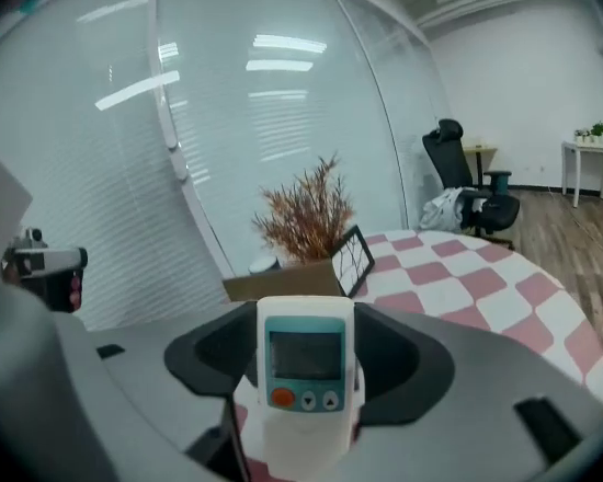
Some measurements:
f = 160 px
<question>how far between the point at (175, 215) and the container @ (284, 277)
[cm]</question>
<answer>~44.3 centimeters</answer>
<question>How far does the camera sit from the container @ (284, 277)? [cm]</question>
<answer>The depth is 20.2 centimeters.</answer>
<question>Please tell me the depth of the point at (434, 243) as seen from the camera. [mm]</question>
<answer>Somewhere near 381 millimeters.</answer>
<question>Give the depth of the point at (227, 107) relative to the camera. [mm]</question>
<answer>Looks like 420 millimeters.</answer>
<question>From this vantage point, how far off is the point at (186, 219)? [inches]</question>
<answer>I'd say 17.7 inches.</answer>
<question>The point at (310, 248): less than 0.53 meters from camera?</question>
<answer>Yes</answer>
